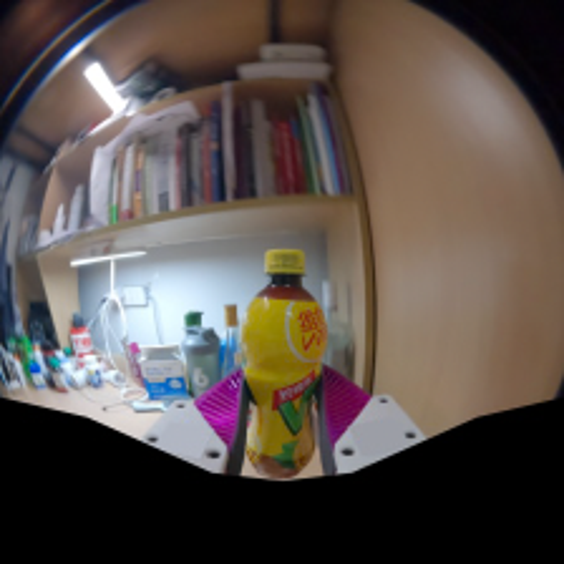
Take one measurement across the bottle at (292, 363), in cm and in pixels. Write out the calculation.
Physical size ≈ 3.9 cm
Edge pixels: (245, 363), (321, 363)
Apparent size = 321 - 245 = 76 px
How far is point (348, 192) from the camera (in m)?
0.389
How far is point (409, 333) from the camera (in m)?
0.271
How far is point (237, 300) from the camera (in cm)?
74.8
